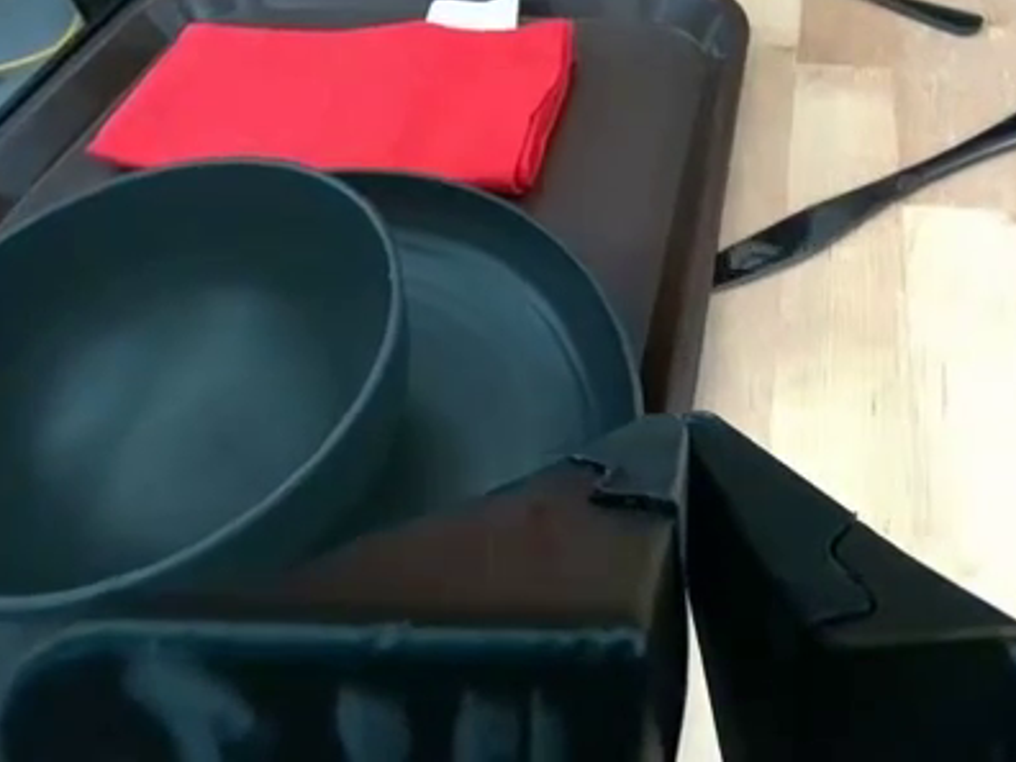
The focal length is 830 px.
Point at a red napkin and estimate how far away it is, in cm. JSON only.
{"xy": [416, 96], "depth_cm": 40.9}
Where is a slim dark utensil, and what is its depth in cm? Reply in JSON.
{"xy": [804, 234], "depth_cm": 34.1}
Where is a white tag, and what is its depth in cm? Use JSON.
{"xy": [455, 14], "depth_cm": 43.9}
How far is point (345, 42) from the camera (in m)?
0.44
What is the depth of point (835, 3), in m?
0.46
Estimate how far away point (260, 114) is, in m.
0.41
